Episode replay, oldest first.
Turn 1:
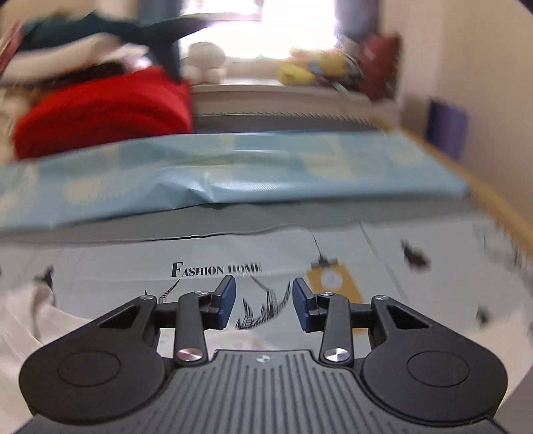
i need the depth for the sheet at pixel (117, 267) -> 31.5 cm.
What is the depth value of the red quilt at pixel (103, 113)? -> 45.5 cm.
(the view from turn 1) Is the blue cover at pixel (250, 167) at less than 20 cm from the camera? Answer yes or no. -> No.
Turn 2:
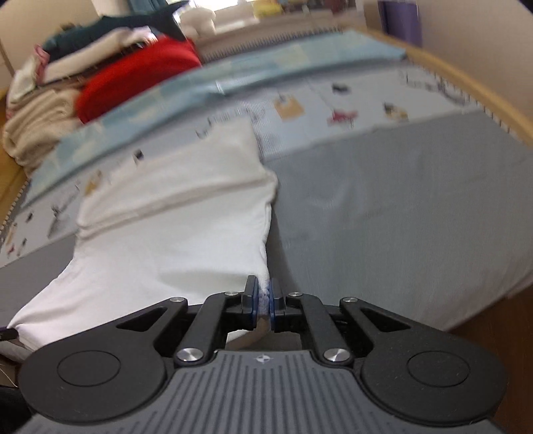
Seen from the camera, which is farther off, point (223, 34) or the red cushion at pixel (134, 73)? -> Point (223, 34).
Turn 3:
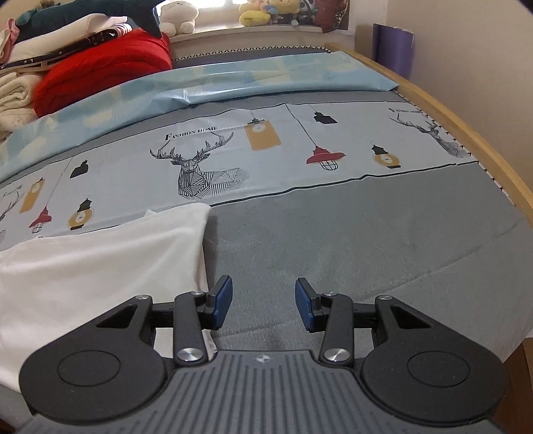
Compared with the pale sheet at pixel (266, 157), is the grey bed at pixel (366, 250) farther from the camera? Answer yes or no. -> No.
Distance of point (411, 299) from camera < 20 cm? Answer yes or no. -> No.
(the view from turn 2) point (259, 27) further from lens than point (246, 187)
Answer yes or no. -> Yes.
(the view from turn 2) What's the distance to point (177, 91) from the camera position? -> 80.1 cm.
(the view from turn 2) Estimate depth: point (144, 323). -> 7.5 cm.
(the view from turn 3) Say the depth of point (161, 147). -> 49.0 cm.
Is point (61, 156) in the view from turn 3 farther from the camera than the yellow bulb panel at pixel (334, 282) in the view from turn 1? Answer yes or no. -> Yes.
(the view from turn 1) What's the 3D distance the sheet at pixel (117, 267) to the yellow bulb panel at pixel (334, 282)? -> 30.6 cm.
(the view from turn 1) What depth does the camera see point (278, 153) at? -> 57.5 cm.
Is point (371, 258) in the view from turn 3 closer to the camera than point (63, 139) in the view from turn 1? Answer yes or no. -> Yes.
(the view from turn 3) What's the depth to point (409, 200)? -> 36.4 cm.
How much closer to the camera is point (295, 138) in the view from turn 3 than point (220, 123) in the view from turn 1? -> 40.6 cm.
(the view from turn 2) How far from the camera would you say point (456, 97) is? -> 45.6 cm.
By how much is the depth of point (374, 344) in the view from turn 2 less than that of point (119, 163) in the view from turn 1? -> 44.8 cm.
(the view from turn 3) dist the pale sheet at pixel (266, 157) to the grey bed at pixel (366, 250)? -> 24.5 cm.
